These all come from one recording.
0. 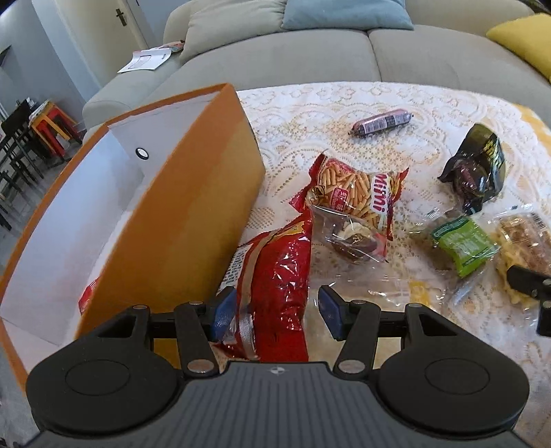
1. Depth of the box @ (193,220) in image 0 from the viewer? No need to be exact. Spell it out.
one hundred seventy-one millimetres
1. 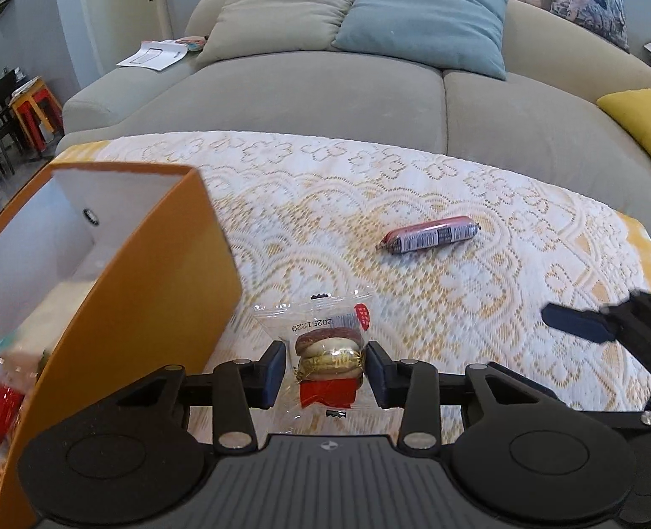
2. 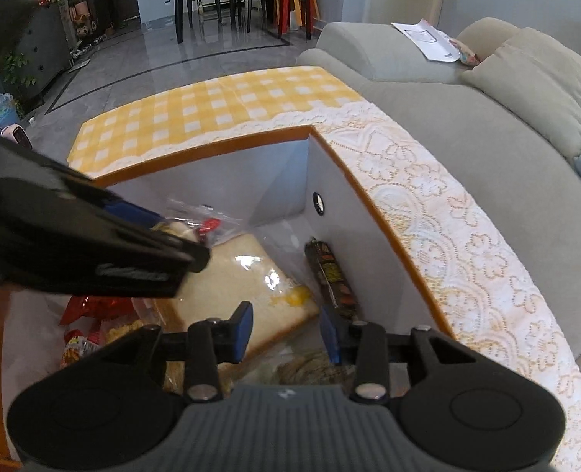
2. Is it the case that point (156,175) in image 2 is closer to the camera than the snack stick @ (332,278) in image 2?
yes
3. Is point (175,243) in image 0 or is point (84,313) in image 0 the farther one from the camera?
point (175,243) in image 0
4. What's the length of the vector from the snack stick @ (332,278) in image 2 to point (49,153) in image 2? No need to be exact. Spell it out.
one thousand six hundred forty-nine millimetres
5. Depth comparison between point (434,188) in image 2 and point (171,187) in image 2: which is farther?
point (434,188) in image 2
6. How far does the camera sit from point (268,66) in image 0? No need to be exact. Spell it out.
five hundred sixteen millimetres
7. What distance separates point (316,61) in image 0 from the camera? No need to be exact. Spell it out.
four hundred eighty-two millimetres
